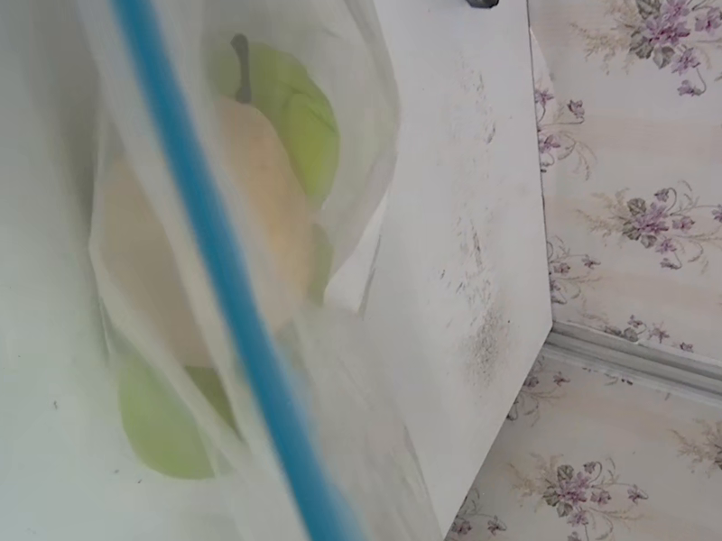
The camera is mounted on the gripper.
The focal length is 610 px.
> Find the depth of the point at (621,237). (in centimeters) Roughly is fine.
Close to 74 centimeters.
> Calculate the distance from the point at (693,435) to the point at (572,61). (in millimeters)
Around 478 millimeters, point to point.
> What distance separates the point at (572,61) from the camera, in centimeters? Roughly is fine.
Maybe 64 centimeters.
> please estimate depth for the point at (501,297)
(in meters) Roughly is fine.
I'd estimate 0.67 meters.
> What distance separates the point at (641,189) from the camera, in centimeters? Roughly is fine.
Close to 68 centimeters.
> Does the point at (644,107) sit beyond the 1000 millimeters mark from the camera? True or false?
false
